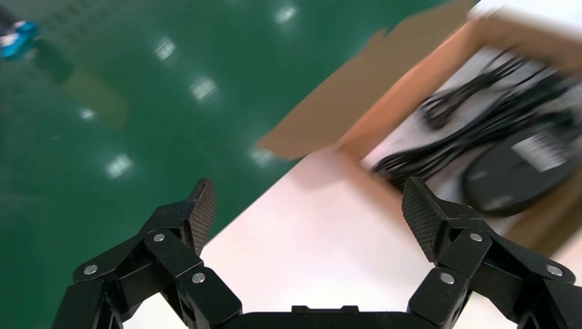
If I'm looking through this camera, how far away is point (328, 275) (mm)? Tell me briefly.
The depth of point (328, 275) is 301 millimeters.
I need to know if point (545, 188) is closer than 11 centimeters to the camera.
No.
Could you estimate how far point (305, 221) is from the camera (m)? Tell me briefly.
Point (305, 221) is at a depth of 0.334 meters.
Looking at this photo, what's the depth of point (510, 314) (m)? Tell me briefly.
Point (510, 314) appears at a camera distance of 0.100 meters.
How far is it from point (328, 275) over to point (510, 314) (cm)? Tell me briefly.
The segment joining point (328, 275) and point (510, 314) has a length of 21.2 centimeters.
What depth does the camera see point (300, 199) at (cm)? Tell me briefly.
Point (300, 199) appears at a camera distance of 34.8 centimeters.
